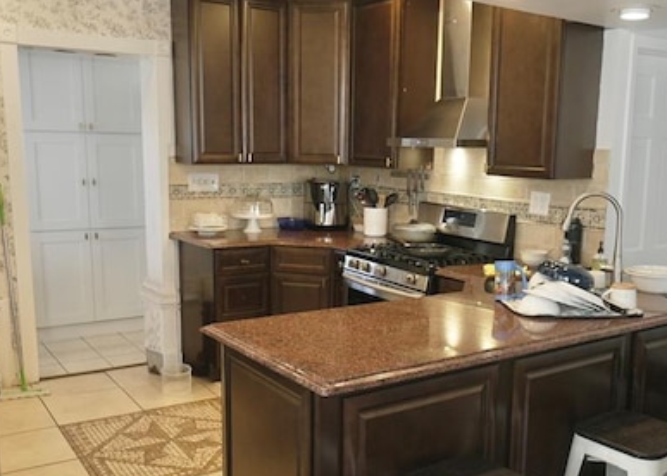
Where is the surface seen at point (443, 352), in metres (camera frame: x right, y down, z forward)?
(0.33, 0.34, 2.13)

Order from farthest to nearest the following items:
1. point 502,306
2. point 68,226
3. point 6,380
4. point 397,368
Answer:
point 68,226 > point 6,380 > point 502,306 > point 397,368

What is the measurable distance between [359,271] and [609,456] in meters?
2.16

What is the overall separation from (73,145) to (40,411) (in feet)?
7.34

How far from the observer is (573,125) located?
3.52 metres

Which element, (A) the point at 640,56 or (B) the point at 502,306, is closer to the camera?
(B) the point at 502,306

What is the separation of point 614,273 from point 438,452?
1.40m

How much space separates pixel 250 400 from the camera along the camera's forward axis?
2.28 metres

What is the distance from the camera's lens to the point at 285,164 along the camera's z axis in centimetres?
518

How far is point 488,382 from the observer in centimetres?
222

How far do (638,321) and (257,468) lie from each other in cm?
143

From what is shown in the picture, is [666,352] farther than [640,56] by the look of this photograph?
No

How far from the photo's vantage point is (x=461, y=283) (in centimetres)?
354

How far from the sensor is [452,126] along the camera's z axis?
401 centimetres

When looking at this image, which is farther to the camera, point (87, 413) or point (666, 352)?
point (87, 413)

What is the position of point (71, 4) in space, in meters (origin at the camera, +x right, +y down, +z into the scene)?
(-1.55, -1.38, 4.49)

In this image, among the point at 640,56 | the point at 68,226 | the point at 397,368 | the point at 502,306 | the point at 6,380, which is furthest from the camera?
the point at 68,226

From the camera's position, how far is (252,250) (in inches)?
179

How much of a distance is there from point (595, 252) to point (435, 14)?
5.74 feet

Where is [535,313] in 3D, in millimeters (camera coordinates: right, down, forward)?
(722, 268, 2575)

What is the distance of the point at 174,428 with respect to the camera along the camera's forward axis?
3.96 m

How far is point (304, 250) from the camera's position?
456 centimetres

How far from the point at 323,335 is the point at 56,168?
157 inches
